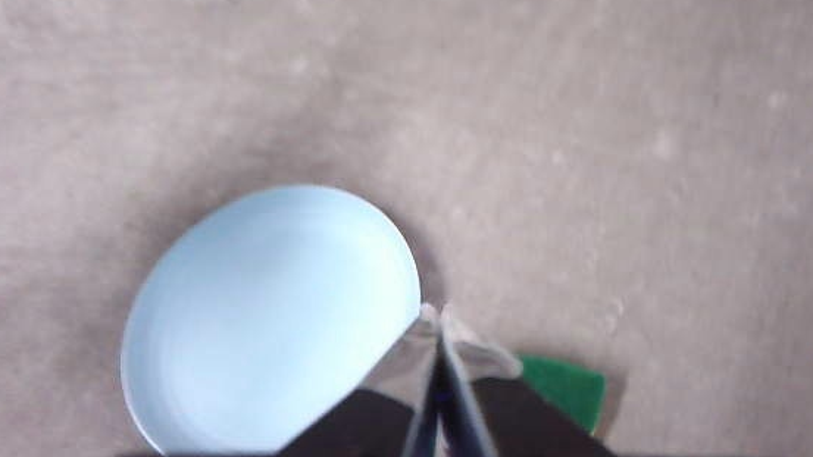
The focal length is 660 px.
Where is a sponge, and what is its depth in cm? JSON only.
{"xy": [565, 390], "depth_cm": 36.3}
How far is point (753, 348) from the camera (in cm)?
39.0
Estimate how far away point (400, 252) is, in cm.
44.7
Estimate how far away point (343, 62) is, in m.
0.588
